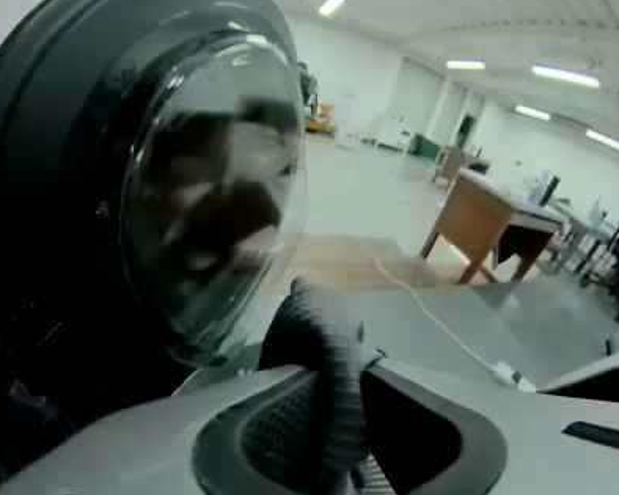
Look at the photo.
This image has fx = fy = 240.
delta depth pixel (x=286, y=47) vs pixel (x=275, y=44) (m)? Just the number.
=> 0.034
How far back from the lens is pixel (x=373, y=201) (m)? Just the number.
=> 2.462
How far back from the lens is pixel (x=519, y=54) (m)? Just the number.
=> 2.381
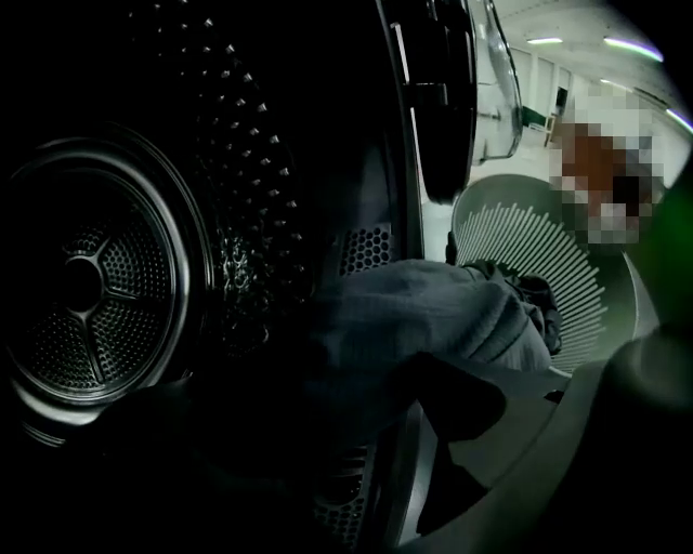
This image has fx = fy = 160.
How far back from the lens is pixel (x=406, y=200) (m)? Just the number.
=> 0.111
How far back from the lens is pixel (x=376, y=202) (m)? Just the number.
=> 0.118
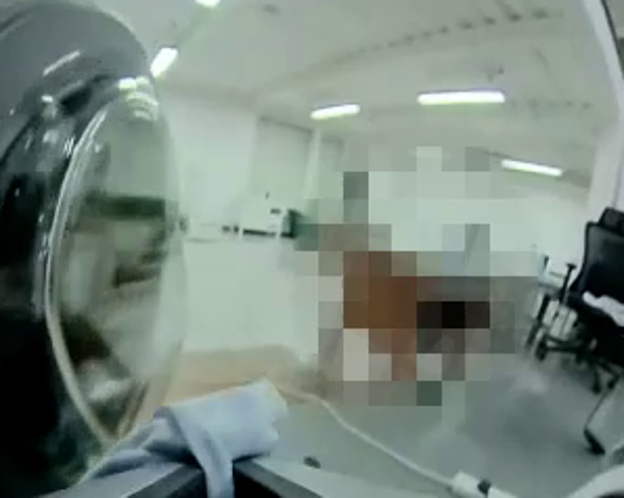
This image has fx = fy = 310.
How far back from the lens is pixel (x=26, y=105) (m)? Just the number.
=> 0.096
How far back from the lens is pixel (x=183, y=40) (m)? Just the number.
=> 3.847
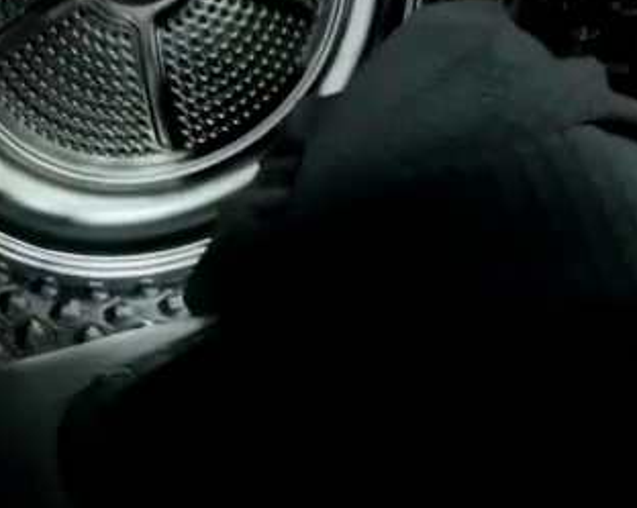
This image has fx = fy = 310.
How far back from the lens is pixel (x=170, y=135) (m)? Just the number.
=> 0.298
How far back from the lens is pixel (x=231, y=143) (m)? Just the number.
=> 0.307
